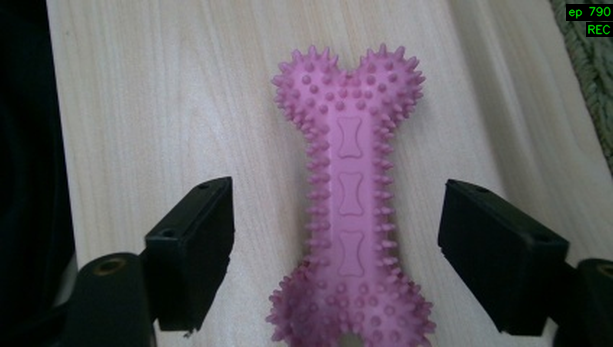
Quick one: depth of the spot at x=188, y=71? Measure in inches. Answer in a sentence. In camera coordinates, the spot at x=188, y=71 has a depth of 6.0 in.
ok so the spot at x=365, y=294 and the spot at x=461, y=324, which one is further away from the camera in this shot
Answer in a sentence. Between the spot at x=365, y=294 and the spot at x=461, y=324, the greater distance from the camera belongs to the spot at x=461, y=324.
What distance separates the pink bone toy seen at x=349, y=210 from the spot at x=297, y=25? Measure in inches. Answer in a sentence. A string stretched from the pink bone toy seen at x=349, y=210 to the spot at x=297, y=25 would measure 3.8 in.
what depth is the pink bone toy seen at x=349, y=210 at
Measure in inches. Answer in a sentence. Seen from the camera, the pink bone toy seen at x=349, y=210 lies at a depth of 4.4 in.
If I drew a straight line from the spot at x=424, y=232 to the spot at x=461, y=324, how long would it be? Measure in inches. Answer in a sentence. The distance of the spot at x=424, y=232 from the spot at x=461, y=324 is about 1.6 in.
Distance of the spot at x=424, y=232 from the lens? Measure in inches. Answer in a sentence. From where the picture was taken, the spot at x=424, y=232 is about 5.3 in away.
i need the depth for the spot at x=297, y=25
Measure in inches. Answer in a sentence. The camera sees the spot at x=297, y=25 at a depth of 6.0 in.
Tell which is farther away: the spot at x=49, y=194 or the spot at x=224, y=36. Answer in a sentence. Comparing how far the spot at x=49, y=194 and the spot at x=224, y=36 are from the camera, the farther is the spot at x=49, y=194.
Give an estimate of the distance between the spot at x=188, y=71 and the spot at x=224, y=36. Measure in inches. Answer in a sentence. A string stretched from the spot at x=188, y=71 to the spot at x=224, y=36 would measure 1.0 in.
